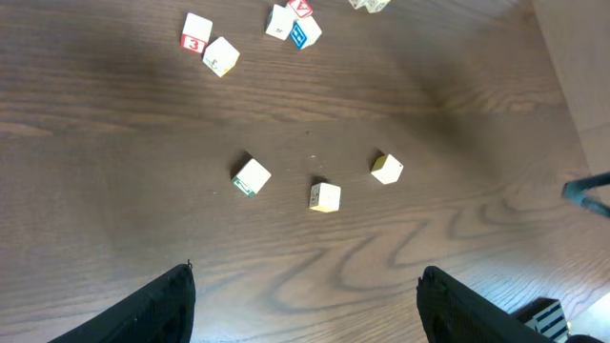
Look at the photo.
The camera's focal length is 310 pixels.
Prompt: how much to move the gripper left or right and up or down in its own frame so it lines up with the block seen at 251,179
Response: 65 millimeters left, 93 millimeters down

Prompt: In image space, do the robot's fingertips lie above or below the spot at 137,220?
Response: below

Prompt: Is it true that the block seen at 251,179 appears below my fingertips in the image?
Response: no

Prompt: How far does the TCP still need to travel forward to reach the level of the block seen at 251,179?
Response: ~246 millimeters

